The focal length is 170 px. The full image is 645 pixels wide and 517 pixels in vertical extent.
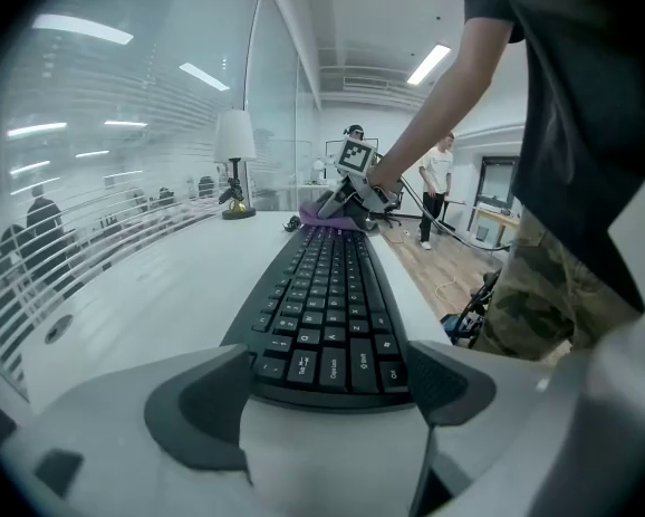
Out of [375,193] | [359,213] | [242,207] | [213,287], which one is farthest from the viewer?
[242,207]

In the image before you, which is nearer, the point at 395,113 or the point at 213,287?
the point at 213,287

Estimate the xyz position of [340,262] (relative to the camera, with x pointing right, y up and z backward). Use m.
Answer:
(0.026, -0.006, -0.235)

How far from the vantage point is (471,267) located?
1.79 metres

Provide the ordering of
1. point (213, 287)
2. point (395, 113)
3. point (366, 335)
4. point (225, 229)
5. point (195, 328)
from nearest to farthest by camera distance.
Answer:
1. point (366, 335)
2. point (195, 328)
3. point (213, 287)
4. point (225, 229)
5. point (395, 113)

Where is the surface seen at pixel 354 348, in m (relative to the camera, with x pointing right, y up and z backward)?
(0.023, -0.066, -0.112)

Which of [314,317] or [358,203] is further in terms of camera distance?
[358,203]

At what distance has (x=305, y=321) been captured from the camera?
0.441 ft

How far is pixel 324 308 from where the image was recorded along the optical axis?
152 mm

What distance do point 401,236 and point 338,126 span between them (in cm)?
290.1

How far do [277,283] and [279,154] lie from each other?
1519 mm

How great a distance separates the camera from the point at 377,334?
0.405 feet

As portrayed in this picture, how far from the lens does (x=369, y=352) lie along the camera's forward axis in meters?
0.11

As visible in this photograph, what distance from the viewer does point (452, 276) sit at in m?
1.60

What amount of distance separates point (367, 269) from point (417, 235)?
3289 mm

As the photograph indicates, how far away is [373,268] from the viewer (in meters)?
0.23

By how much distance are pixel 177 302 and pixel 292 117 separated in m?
2.03

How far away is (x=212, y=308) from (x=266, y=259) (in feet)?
0.43

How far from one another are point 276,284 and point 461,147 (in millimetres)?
4801

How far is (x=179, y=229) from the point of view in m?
0.47

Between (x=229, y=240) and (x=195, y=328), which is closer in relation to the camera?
(x=195, y=328)

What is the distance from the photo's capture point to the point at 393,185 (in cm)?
33.7

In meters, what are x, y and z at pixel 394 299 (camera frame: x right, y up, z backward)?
(0.077, -0.044, -0.168)
